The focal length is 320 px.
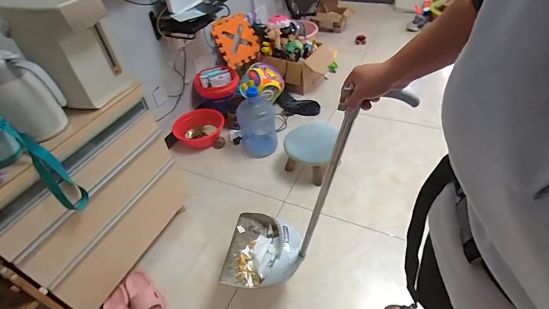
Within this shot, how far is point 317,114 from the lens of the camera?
7.401 feet

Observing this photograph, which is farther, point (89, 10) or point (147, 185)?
point (147, 185)

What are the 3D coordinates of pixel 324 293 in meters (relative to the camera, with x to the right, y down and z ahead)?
(0.200, 0.555, 1.264)

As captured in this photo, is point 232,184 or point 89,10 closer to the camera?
point 89,10

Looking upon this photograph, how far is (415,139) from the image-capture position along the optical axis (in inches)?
73.36

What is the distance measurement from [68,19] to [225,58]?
1447 millimetres

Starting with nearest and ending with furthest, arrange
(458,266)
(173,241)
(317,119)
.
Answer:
1. (458,266)
2. (173,241)
3. (317,119)

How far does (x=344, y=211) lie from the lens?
1521 mm

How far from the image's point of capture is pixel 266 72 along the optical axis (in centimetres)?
217.8

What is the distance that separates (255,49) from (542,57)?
7.665 ft

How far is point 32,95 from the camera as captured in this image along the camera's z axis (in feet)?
2.774

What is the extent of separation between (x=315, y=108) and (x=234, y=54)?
701 millimetres

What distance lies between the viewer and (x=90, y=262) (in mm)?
1223

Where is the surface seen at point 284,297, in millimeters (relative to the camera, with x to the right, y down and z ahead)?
(39, 572, 1265)

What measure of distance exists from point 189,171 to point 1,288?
0.994m

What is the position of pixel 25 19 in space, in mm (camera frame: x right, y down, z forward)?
(-644, -350, 821)

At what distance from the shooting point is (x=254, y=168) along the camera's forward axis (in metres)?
1.819

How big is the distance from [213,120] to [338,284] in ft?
4.376

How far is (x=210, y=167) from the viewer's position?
1831mm

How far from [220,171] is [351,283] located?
92.4 centimetres

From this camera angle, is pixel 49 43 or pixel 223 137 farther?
pixel 223 137

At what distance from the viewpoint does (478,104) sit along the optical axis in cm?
18.7

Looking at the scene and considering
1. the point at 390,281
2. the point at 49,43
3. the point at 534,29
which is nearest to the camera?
the point at 534,29
